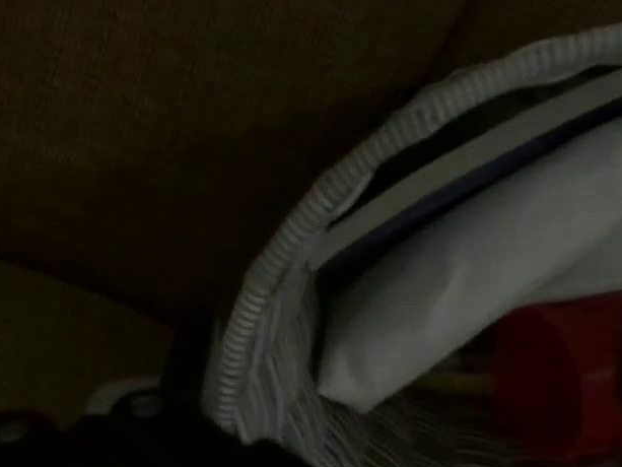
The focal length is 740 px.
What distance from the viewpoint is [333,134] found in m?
0.454

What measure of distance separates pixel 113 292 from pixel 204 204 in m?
0.086

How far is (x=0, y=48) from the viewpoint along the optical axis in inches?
16.54

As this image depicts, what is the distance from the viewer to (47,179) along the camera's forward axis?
0.450m

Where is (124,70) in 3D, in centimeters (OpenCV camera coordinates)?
(-10.9, -9.4, 43.0)

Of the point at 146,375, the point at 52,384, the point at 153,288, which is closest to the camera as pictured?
the point at 52,384

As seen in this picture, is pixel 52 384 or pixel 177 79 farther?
pixel 177 79

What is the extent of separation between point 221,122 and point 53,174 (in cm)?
10.8

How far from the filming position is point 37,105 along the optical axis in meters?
0.434

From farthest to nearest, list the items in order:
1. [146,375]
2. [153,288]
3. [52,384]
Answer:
[153,288]
[146,375]
[52,384]

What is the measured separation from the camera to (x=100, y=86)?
1.418 ft

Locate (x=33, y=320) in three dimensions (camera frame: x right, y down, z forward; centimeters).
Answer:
(-15.9, 5.0, 41.8)

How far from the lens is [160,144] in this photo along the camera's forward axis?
445 mm

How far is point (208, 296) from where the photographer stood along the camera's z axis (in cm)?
48.3

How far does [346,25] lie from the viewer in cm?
43.2

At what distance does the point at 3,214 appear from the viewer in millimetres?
456

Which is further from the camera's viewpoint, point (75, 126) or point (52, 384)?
point (75, 126)

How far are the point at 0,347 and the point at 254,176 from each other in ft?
0.578

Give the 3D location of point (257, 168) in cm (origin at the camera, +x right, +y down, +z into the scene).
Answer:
(-3.3, -4.0, 45.5)

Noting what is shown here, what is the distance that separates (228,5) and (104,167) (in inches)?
4.79

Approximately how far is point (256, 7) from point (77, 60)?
0.351ft

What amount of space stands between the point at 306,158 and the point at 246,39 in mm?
80
